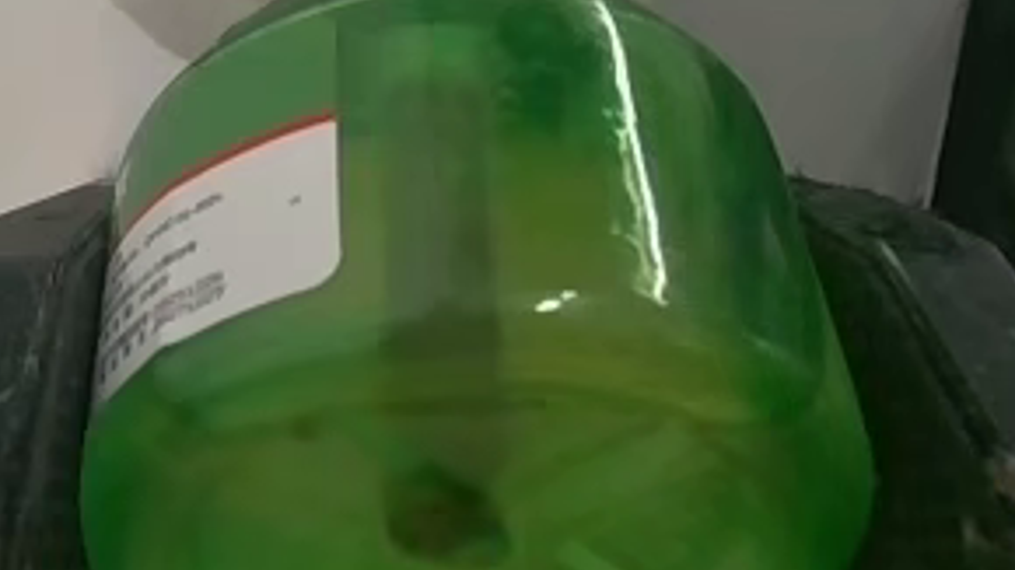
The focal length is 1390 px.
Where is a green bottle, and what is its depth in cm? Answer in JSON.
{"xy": [474, 421], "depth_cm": 6.4}
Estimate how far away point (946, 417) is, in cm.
6.6
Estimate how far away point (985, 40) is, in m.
1.02
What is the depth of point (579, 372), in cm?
6.2
